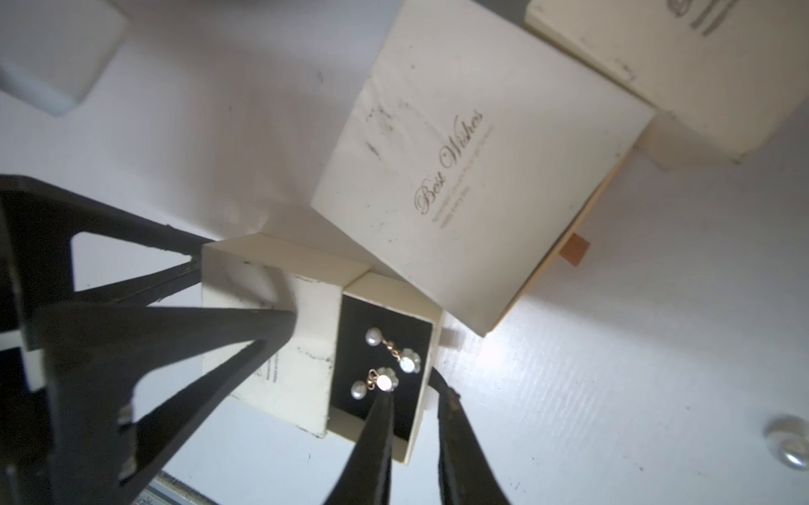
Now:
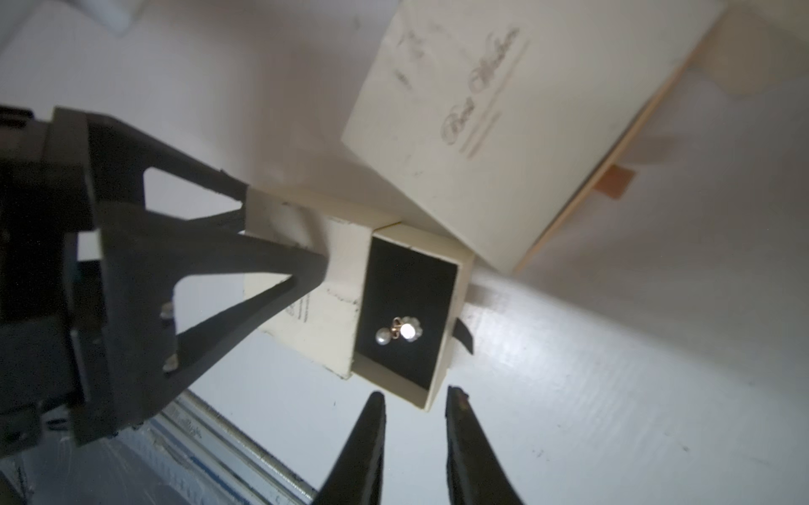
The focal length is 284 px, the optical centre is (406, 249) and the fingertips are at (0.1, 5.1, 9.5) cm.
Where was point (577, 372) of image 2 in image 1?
[547, 408]
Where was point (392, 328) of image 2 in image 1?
[368, 380]
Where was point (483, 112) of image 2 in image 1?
[453, 186]
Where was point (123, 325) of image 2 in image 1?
[73, 447]
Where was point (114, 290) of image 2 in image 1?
[64, 413]
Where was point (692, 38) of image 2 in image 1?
[635, 138]
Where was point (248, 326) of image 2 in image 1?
[213, 403]
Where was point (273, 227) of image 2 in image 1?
[233, 282]
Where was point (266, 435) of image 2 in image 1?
[233, 498]
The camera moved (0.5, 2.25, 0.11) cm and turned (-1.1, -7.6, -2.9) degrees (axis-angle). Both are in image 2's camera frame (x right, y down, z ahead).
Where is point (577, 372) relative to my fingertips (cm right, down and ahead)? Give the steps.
Same point in image 1: (547, 408)
Lens distortion: small
Without the rotation = (547, 408) rotated by (1.1, 7.6, 2.9) degrees = (587, 421)
Parallax in y = 421 - 372 = 49 px
Pixels from centre = 421 - 249 = 172 px
Depth = (focal length × move down - pixels from centre × move ahead) / parallax = (284 × 2.25 - 172 × 0.11) / 49 = (639 - 18.92) / 49 = 620.08 / 49 = 12.7 cm
Right of the camera ≈ 7.7 cm
Down from the camera ≈ 5.1 cm
From the fingertips = (right, down, depth) - fingertips = (7.7, 5.1, 12.7) - (0.1, 5.1, 9.5) = (7.6, 0.0, 3.2) cm
Would the fingertips close on that exact spot? no
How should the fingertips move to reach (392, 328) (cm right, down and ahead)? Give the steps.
Same point in image 1: (368, 380)
Lens distortion: small
Without the rotation = (368, 380) rotated by (1.1, 7.6, 2.9) degrees = (400, 371)
Parallax in y = 371 - 328 = 43 px
Pixels from centre = 371 - 249 = 122 px
Depth = (focal length × move down - pixels from centre × move ahead) / parallax = (284 × 2.25 - 122 × 0.11) / 43 = (639 - 13.42) / 43 = 625.58 / 43 = 14.5 cm
Right of the camera ≈ -0.7 cm
Down from the camera ≈ 3.8 cm
From the fingertips = (right, down, depth) - fingertips = (-0.7, 3.8, 14.5) - (0.1, 5.1, 9.5) = (-0.8, -1.3, 5.0) cm
Would the fingertips close on that exact spot? no
